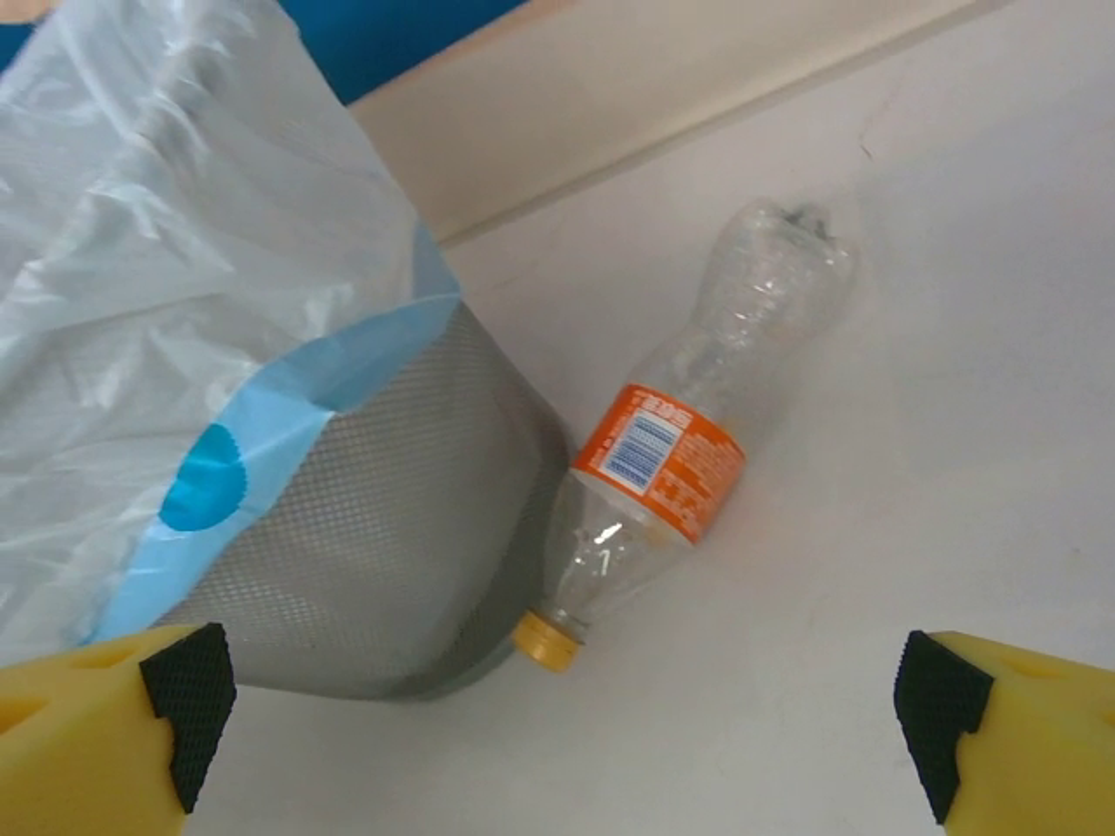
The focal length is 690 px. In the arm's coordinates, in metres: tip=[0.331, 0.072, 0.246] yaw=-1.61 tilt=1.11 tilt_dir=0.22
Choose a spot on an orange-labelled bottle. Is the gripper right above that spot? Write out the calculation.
Orange-labelled bottle: pixel (671, 464)
Spot straight below the gripper: (834, 794)
Error right in the picture ≈ -0.034 m
Error up in the picture ≈ 0.126 m
Picture right, in the arm's axes = (cos(yaw), sin(yaw)) = (cos(-1.61), sin(-1.61)) = (-0.039, -0.999)
Picture up, in the arm's axes = (-sin(yaw), cos(yaw)) = (0.999, -0.039)
Move = error right × picture right + error up × picture up = -0.034 × (-0.039, -0.999) + 0.126 × (0.999, -0.039) = (0.127, 0.029) m
Target = tip + move = (0.331, 0.072) + (0.127, 0.029) = (0.458, 0.101) m
Distance to move = √(0.127² + 0.029²) = 0.130 m
Lined up (within 0.02 m)? 0.130 ≥ 0.02, so no
